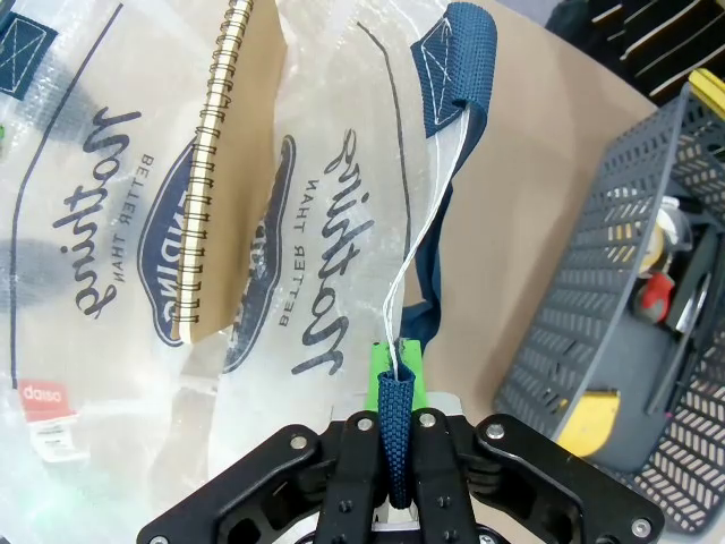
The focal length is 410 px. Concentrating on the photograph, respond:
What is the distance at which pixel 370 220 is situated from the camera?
18.7cm

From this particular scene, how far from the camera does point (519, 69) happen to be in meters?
0.33

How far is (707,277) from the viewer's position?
0.31 metres

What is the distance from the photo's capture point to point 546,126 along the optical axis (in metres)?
0.34

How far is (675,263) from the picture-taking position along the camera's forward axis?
31.9 cm

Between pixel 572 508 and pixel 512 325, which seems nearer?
pixel 572 508

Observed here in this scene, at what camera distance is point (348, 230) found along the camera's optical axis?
0.646ft

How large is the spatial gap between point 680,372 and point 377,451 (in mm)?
431

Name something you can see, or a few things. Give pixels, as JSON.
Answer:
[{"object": "small red label", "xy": [40, 393]}]

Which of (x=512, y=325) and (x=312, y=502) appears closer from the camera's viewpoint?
(x=312, y=502)

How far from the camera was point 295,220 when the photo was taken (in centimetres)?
22.0

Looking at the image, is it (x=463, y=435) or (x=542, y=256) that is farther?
(x=542, y=256)

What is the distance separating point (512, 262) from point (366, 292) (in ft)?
0.66

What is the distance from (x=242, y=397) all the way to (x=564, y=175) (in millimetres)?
326

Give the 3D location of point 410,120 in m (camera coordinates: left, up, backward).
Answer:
(-0.020, 0.067, -0.163)

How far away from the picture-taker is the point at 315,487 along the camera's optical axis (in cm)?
9.6

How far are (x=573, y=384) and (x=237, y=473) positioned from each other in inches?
8.25

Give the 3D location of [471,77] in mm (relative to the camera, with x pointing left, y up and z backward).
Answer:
(-38, 71, -128)
